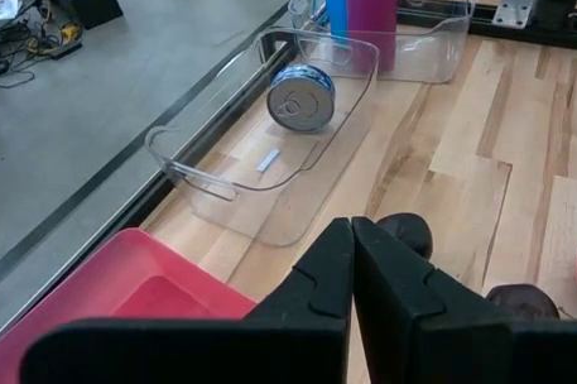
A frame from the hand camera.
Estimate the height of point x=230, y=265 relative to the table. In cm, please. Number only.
0.0
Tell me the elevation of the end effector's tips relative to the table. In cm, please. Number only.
27.0
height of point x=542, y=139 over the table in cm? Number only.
0.0
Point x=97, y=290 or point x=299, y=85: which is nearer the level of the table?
point x=97, y=290
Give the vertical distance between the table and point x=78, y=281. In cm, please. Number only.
5.6
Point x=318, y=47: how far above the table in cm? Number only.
3.8
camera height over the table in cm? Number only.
36.2
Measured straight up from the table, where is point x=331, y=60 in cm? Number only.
2.7
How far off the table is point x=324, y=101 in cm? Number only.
5.5
